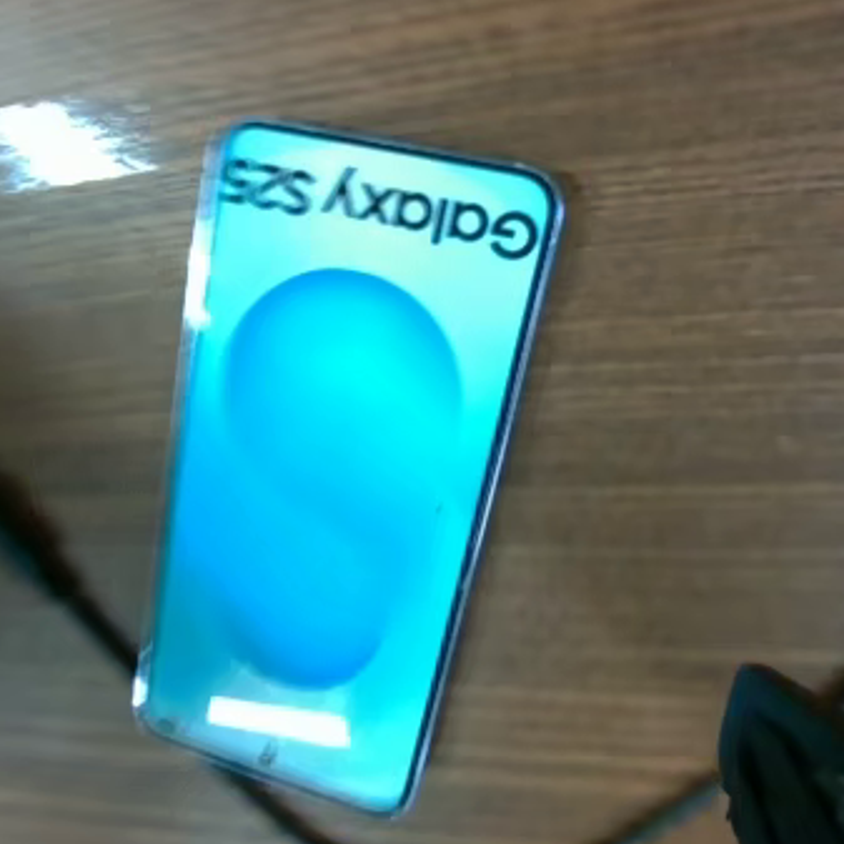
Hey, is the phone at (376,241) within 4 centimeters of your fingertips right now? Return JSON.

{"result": false}

